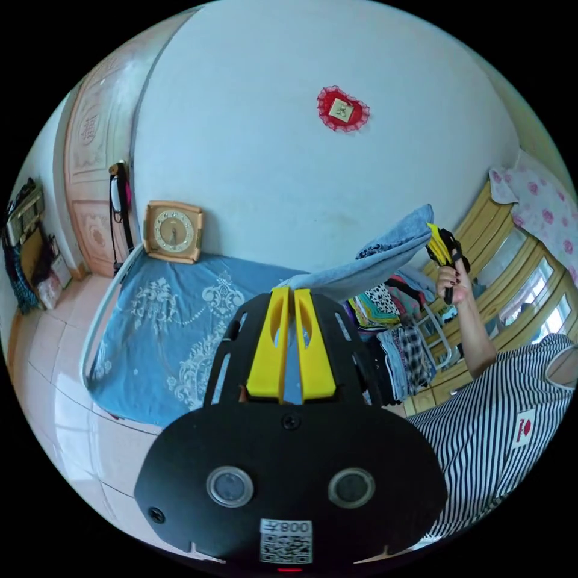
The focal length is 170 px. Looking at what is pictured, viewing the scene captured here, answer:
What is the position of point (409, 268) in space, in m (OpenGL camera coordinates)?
(1.351, 0.297, -1.657)

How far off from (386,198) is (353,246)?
52.9 cm

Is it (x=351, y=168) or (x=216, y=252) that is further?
(x=216, y=252)

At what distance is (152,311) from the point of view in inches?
34.44

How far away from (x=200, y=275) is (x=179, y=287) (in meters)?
0.191

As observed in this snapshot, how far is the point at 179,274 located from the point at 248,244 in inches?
24.13

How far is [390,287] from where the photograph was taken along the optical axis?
59.99 inches

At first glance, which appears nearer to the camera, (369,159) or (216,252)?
(369,159)

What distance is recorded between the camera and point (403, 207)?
1198 millimetres

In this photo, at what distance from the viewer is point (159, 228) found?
1.003 meters

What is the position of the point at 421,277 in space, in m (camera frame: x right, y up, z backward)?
(1.412, 0.183, -1.520)

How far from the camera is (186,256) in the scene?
3.904 ft

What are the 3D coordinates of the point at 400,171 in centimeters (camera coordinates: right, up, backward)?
(84.2, 95.0, -95.0)

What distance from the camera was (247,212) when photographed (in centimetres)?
115.0

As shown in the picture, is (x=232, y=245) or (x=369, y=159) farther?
(x=232, y=245)

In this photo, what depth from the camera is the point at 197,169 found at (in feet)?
2.686

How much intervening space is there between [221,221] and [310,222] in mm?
702

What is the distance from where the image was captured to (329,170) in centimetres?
96.8

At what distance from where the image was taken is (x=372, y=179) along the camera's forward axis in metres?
1.019

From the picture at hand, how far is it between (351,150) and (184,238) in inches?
53.94

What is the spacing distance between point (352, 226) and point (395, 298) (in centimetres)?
82.3
